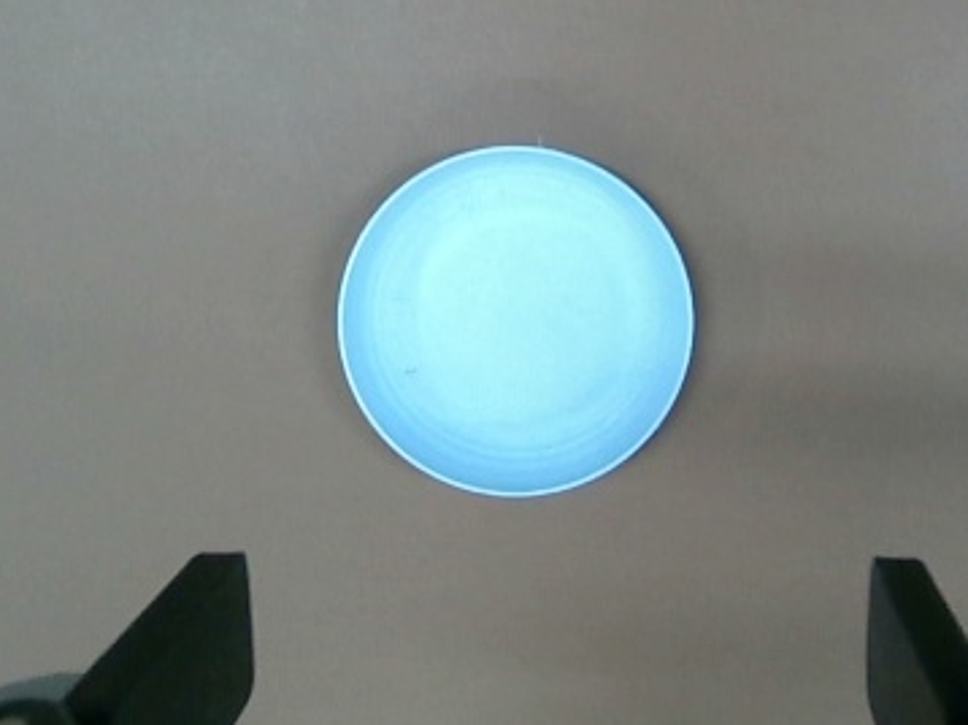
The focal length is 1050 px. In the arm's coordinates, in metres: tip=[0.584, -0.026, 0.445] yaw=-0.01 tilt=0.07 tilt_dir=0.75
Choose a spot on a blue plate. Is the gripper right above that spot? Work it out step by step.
Blue plate: at (517, 304)
Spot straight below the gripper: (571, 298)
Error right in the picture ≈ -0.031 m
Error up in the picture ≈ -0.003 m
Picture right, in the arm's axes = (cos(yaw), sin(yaw)) = (cos(-0.01), sin(-0.01)) = (1.000, -0.010)
Picture up, in the arm's axes = (-sin(yaw), cos(yaw)) = (0.010, 1.000)
Move = error right × picture right + error up × picture up = -0.031 × (1.000, -0.010) + (-0.003) × (0.010, 1.000) = (-0.031, -0.003) m
Target = tip + move = (0.584, -0.026) + (-0.031, -0.003) = (0.553, -0.029) m
Length of the move = √((-0.031)² + (-0.003)²) = 0.031 m
Lined up (within 0.02 m)? 0.031 ≥ 0.02, so no
